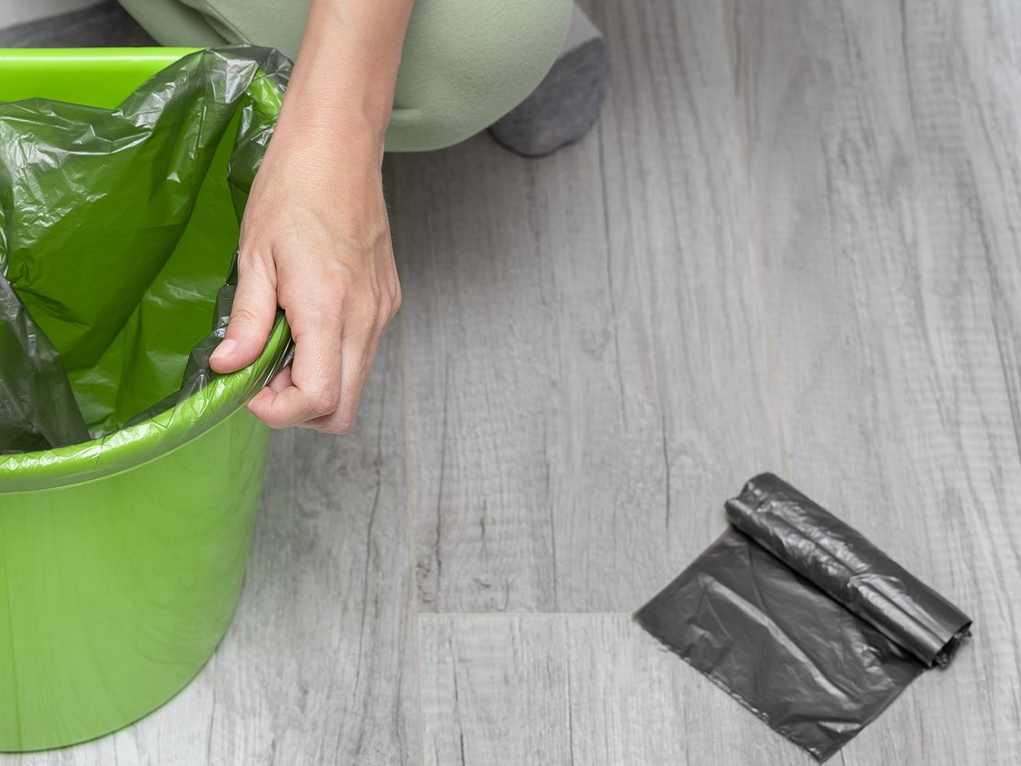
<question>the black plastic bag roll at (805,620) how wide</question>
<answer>Approximately 0.16 meters</answer>
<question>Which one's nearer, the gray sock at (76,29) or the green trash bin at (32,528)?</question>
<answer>The green trash bin</answer>
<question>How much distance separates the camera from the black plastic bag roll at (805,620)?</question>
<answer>Approximately 1.32 meters</answer>
